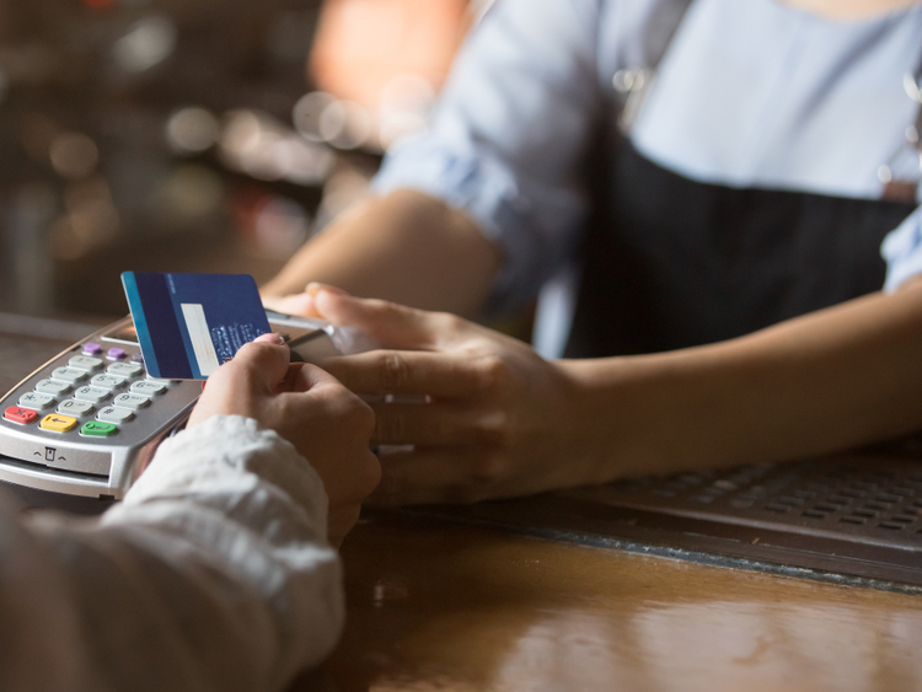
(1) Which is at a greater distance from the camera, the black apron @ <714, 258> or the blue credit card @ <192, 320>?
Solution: The black apron.
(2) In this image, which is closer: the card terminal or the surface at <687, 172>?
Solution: The card terminal.
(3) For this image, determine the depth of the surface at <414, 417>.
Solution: Around 75.4 cm.
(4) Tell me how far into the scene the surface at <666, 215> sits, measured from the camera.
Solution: Around 113.9 cm.
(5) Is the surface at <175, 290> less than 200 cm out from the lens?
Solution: Yes.
